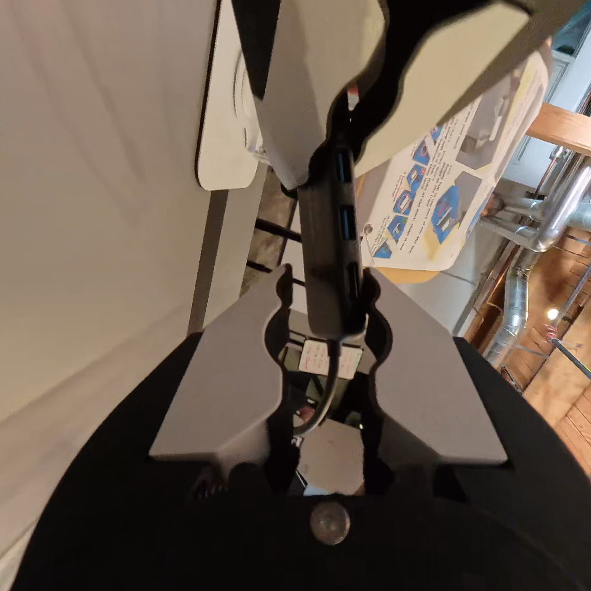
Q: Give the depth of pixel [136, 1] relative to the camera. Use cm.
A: Approximately 20.4 cm.
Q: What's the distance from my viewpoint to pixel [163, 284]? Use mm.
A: Approximately 342 mm.
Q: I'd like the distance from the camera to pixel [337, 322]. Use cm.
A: Approximately 12.1 cm.
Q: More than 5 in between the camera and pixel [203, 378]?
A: No.
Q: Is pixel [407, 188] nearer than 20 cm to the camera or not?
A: No.
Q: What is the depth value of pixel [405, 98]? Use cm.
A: Approximately 10.2 cm.
